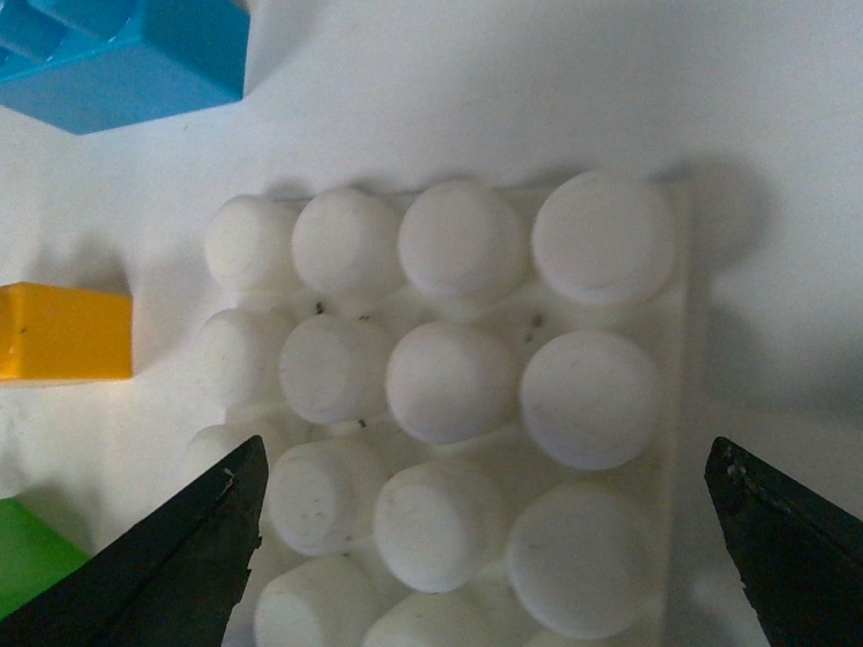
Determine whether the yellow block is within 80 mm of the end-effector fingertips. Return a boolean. False
